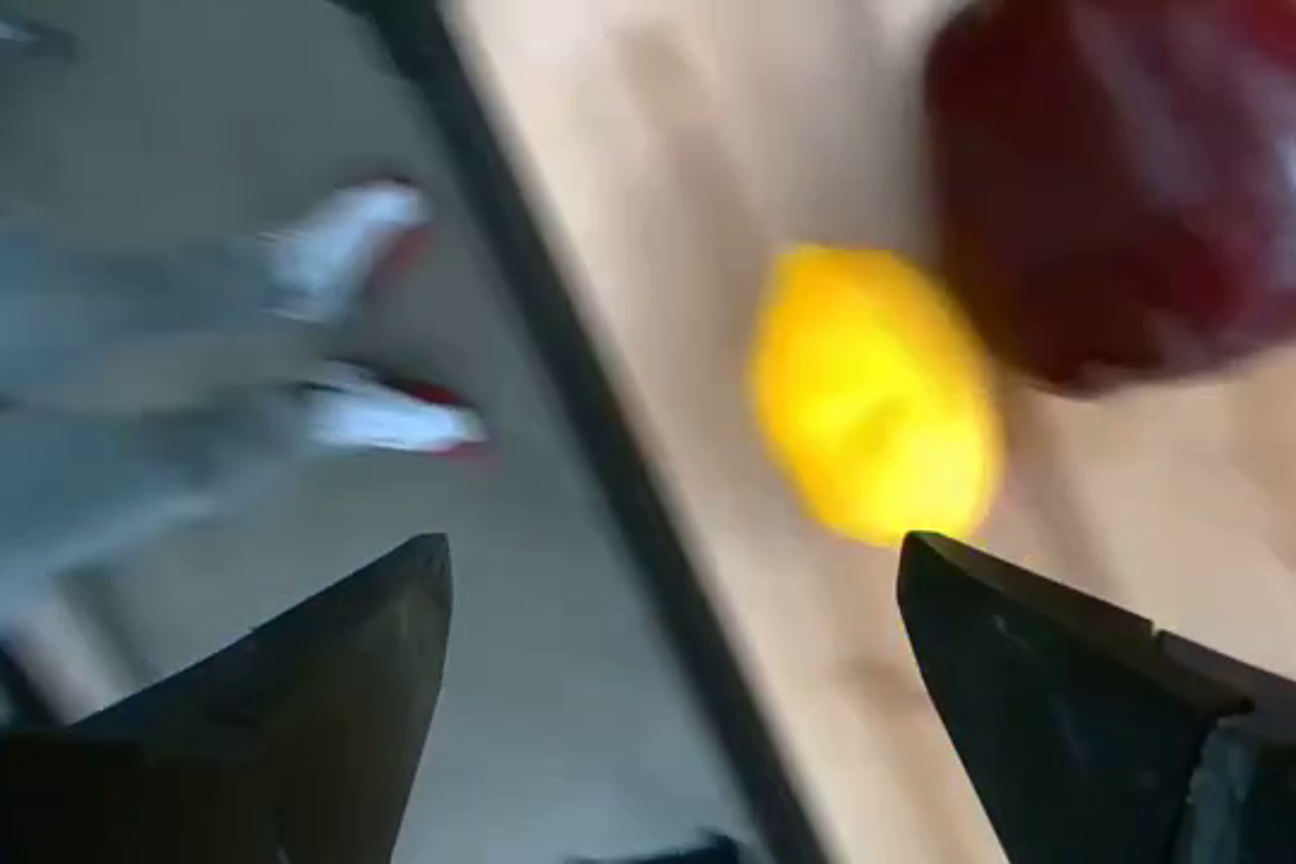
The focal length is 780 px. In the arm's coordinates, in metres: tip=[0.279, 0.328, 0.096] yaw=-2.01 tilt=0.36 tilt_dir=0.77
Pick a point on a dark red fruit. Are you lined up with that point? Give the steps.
Dark red fruit: pixel (1143, 181)
Going straight down, the gripper lands at: (764, 461)
Offset right in the picture ≈ 0.058 m
Offset up in the picture ≈ 0.054 m
Picture right, in the arm's axes = (cos(yaw), sin(yaw)) = (cos(-2.01), sin(-2.01)) = (-0.425, -0.905)
Picture up, in the arm's axes = (-sin(yaw), cos(yaw)) = (0.905, -0.425)
Move = offset right * picture right + offset up * picture up = 0.058 * (-0.425, -0.905) + 0.054 * (0.905, -0.425) = (0.024, -0.075) m
Target = tip + move = (0.279, 0.328) + (0.024, -0.075) = (0.303, 0.253) m
Distance to move = sqrt(0.024^2 + (-0.075)^2) = 0.079 m
Lined up (within 0.02 m)? 0.079 >= 0.02, so no
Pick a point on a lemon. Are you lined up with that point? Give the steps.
Lemon: pixel (872, 397)
Going straight down, the gripper lands at: (764, 461)
Offset right in the picture ≈ 0.020 m
Offset up in the picture ≈ 0.016 m
Picture right, in the arm's axes = (cos(yaw), sin(yaw)) = (cos(-2.01), sin(-2.01)) = (-0.425, -0.905)
Picture up, in the arm's axes = (-sin(yaw), cos(yaw)) = (0.905, -0.425)
Move = offset right * picture right + offset up * picture up = 0.020 * (-0.425, -0.905) + 0.016 * (0.905, -0.425) = (0.006, -0.025) m
Target = tip + move = (0.279, 0.328) + (0.006, -0.025) = (0.285, 0.303) m
Distance to move = sqrt(0.006^2 + (-0.025)^2) = 0.026 m
Lined up (within 0.02 m)? 0.026 >= 0.02, so no
